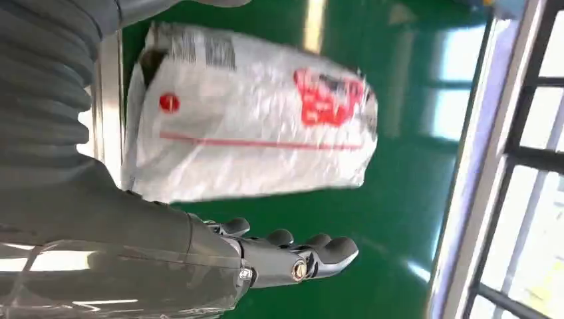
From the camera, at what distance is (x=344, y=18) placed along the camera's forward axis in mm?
431

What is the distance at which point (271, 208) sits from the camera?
16.77 inches

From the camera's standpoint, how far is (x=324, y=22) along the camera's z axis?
0.411 metres
